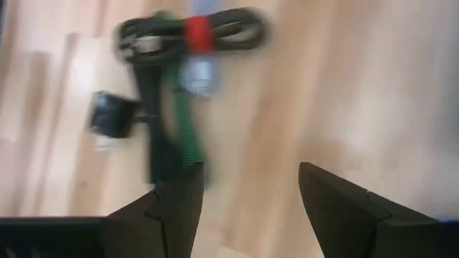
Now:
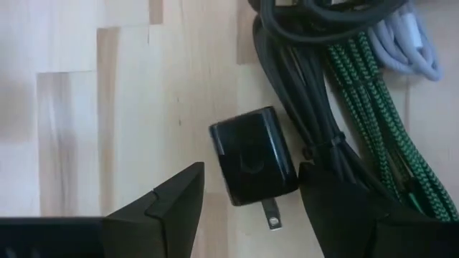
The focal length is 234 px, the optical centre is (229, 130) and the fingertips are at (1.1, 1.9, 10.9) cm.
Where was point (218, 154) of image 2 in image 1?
[98, 105]
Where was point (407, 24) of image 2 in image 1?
[196, 67]
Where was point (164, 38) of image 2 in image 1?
[98, 47]
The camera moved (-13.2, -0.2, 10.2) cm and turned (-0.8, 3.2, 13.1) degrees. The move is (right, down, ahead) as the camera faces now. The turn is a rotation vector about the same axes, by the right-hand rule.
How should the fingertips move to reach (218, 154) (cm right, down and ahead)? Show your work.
Match in image 1: (98, 105)
Lens distortion: small
Without the rotation = (98, 105) rotated by (0.8, -3.2, -13.1) degrees = (78, 134)
Disparity in x = 78 - 218 = -140 px
Pixels from centre = 78 - 229 = -151 px
Depth = (focal length * move right - pixels from centre * move ahead) / disparity = (234 * (-13.2) - (-151) * 10.2) / (-140) = (-3088.8 - (-1540.2)) / (-140) = -1548.6 / (-140) = 11.1 cm
Right of the camera = (x - centre x) * depth / focal length = (218 - 229) * 11.1 / 234 = -0.5 cm
Down from the camera = (y - centre y) * depth / focal length = (154 - 130) * 11.1 / 234 = 1.1 cm
Offset = (right, down, depth) - fingertips = (-0.5, 1.1, 11.1) - (1.1, 1.9, 10.9) = (-1.6, -0.8, 0.2) cm
Is that point where the fingertips would close? yes
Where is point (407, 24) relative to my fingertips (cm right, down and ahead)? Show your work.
Match in image 1: (196, 67)
Lens distortion: small
Without the rotation = (196, 67) rotated by (0.8, -3.2, -13.1) degrees = (168, 74)
Disparity in x = 168 - 407 = -239 px
Pixels from centre = 168 - 229 = -61 px
Depth = (focal length * move right - pixels from centre * move ahead) / disparity = (234 * (-13.2) - (-61) * 10.2) / (-239) = (-3088.8 - (-622.2)) / (-239) = -2466.6 / (-239) = 10.3 cm
Right of the camera = (x - centre x) * depth / focal length = (407 - 229) * 10.3 / 234 = 7.8 cm
Down from the camera = (y - centre y) * depth / focal length = (24 - 130) * 10.3 / 234 = -4.7 cm
Offset = (right, down, depth) - fingertips = (7.8, -4.7, 10.3) - (1.1, 1.9, 10.9) = (6.7, -6.6, -0.6) cm
Is that point where the fingertips would close? no
